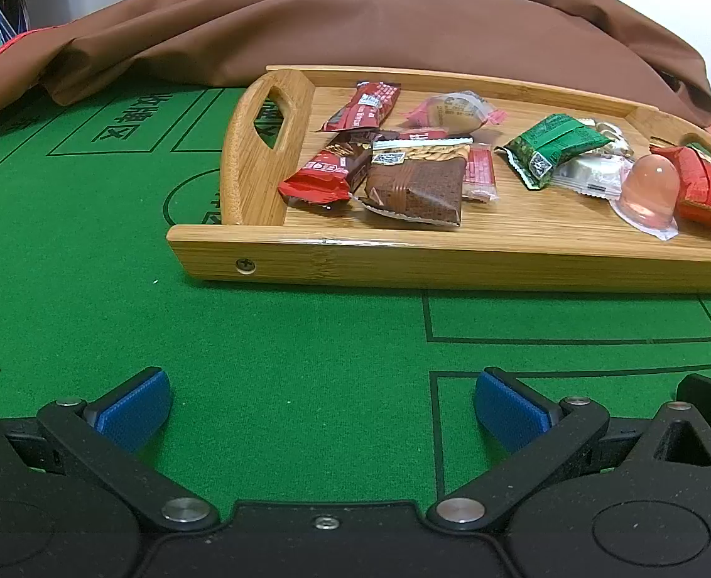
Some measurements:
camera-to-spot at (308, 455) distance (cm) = 14
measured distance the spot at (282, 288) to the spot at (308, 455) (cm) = 8
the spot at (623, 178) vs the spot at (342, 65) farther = spot at (342, 65)
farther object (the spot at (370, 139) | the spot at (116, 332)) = spot at (370, 139)
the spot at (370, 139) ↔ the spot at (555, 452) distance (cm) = 22
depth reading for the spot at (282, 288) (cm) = 20
